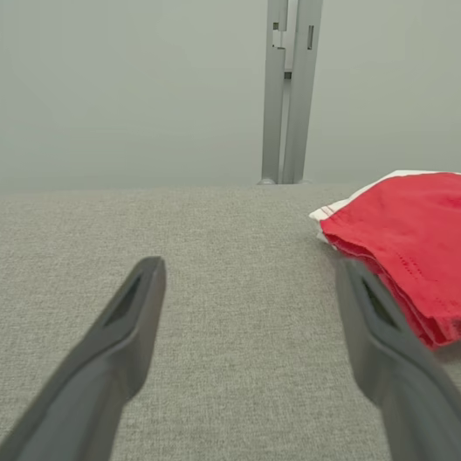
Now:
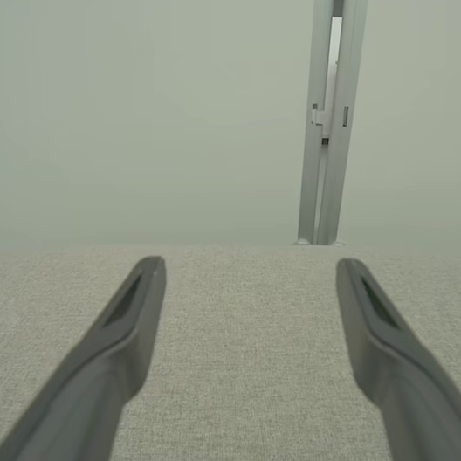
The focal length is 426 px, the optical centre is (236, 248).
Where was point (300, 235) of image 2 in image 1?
[264, 174]
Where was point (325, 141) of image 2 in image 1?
[288, 71]
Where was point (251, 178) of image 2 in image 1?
[207, 112]
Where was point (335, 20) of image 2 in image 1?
out of view
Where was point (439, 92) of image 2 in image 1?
[413, 8]
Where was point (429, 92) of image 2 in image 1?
[401, 8]
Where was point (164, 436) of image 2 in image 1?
hidden
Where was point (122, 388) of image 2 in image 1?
on the gripper
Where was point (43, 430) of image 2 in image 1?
on the gripper
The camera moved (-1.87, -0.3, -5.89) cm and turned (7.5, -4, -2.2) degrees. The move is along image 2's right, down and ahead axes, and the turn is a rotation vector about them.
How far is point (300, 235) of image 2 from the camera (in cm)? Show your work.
In image 1: (264, 174)
Lens distortion: small
Without the rotation = (264, 174) rotated by (-7.5, 4, 2.2) degrees = (295, 232)
Disparity in x = 295 - 300 = -5 px, too small to triangulate
Depth ≈ 86.4 cm
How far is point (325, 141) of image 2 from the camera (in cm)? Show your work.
In image 1: (288, 71)
Lens distortion: small
Without the rotation = (288, 71) rotated by (-7.5, 4, 2.2) degrees = (321, 134)
Disparity in y = 134 - 141 = -7 px, too small to triangulate
Depth ≈ 78.7 cm
